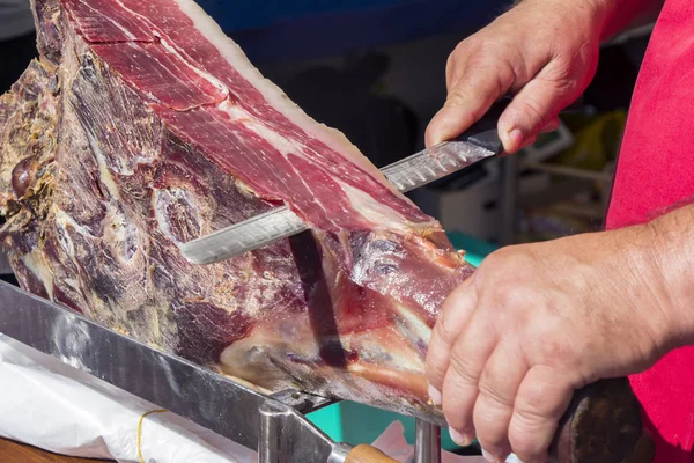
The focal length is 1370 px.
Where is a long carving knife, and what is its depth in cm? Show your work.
Pixel: (393, 173)
Endpoints: (187, 258), (497, 133)
Apparent size = √((497 − 187)² + (258 − 133)²) = 334 px
Actual size ≈ 23.0 cm
Distance from the camera = focal length × actual size ÷ apparent size = 1370 × 23.0 ÷ 334 = 94.3 cm
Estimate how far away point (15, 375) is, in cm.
105.4
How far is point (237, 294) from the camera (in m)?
0.89
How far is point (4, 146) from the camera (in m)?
1.08
